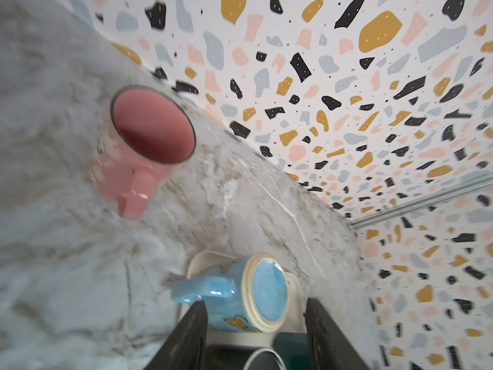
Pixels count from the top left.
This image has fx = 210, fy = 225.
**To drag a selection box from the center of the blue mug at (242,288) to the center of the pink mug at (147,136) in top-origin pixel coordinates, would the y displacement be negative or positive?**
Negative.

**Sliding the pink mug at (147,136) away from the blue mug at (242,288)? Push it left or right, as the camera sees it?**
Left.

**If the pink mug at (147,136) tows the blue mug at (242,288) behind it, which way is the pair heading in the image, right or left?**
Left.

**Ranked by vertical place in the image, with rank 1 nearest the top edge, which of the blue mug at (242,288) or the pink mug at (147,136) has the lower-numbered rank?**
The pink mug.

